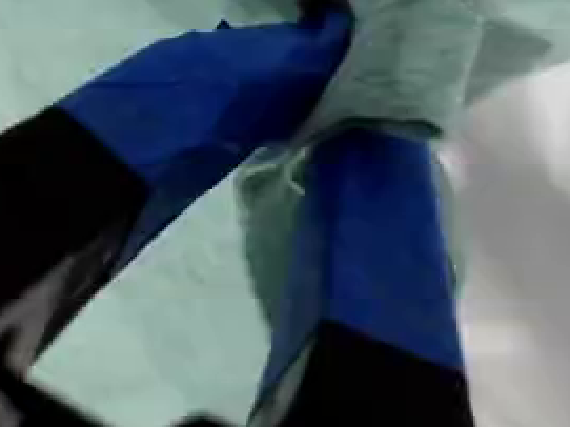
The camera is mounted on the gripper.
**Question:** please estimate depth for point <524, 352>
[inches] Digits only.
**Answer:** 10.4

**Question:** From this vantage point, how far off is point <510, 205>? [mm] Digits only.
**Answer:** 248

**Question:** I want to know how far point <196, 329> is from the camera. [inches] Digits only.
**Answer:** 12.1

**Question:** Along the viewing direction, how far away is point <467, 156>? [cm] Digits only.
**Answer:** 24.7

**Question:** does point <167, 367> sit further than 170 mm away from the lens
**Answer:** yes

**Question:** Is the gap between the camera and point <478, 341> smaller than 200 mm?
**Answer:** no

